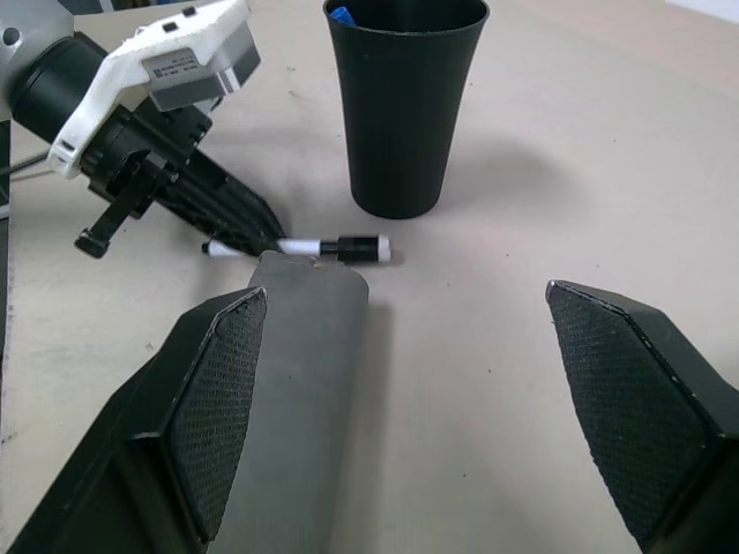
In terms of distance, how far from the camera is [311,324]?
177 mm

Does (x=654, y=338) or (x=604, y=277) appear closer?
(x=654, y=338)

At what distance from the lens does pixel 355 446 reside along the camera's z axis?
0.569ft

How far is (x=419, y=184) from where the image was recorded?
0.816ft

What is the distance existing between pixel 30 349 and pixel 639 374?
232 millimetres

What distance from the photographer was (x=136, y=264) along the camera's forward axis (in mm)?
235

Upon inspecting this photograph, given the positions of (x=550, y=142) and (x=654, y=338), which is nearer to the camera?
(x=654, y=338)

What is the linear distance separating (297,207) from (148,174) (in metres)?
0.088

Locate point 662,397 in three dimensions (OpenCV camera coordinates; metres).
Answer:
(0.043, 0.017, 0.064)

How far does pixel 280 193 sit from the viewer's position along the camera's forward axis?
27.9cm

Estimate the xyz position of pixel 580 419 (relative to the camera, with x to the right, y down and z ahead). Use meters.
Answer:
(0.043, 0.028, 0.089)

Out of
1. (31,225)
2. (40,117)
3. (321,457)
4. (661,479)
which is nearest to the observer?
(661,479)

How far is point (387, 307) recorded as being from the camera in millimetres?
219

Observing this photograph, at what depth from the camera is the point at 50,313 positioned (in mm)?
215

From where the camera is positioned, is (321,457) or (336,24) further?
(336,24)

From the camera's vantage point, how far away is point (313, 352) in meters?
0.169

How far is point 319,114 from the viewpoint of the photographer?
343mm

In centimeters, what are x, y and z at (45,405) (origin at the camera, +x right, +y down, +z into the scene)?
(-12.9, 5.2, 18.2)

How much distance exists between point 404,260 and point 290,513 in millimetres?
139

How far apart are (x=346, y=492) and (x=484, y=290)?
115 millimetres

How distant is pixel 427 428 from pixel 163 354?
13.0 cm

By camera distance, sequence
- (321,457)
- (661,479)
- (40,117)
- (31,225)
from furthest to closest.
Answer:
(31,225) → (40,117) → (321,457) → (661,479)
